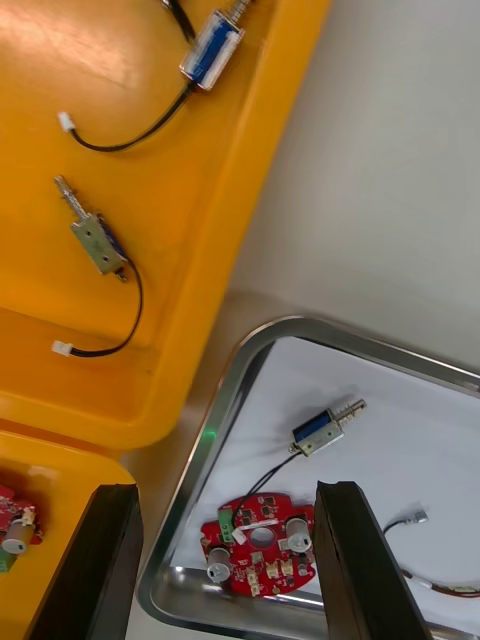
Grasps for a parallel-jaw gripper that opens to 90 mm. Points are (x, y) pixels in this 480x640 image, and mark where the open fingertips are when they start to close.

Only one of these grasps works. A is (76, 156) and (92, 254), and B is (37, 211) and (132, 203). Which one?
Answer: B

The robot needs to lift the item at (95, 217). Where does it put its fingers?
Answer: [[72, 254], [129, 219]]

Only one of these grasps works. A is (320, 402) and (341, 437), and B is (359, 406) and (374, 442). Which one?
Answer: A

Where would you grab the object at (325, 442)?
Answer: [[290, 400], [340, 452]]

